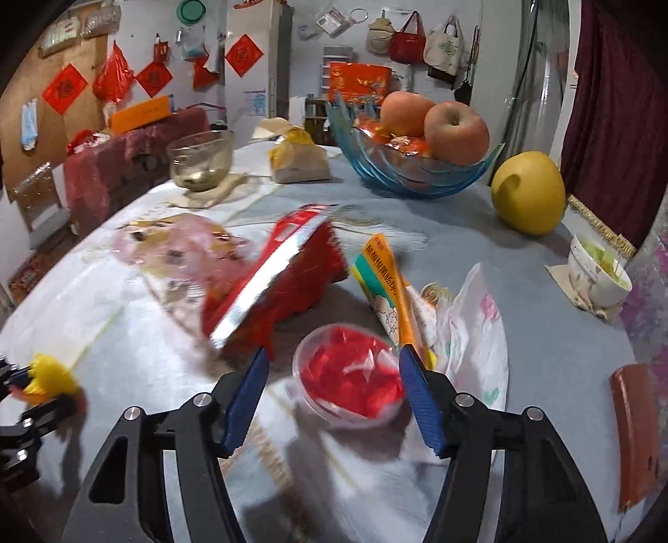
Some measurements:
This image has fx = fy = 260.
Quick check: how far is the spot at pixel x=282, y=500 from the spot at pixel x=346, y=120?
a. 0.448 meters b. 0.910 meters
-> a
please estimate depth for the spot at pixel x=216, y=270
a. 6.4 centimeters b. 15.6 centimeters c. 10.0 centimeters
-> b
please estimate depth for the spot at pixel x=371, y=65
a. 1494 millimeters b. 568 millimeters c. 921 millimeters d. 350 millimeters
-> a
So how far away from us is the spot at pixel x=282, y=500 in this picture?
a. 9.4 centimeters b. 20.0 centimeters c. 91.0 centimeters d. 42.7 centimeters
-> a
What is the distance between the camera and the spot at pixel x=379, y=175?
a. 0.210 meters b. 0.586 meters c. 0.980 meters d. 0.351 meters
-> d
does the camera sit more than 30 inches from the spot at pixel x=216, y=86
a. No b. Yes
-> b
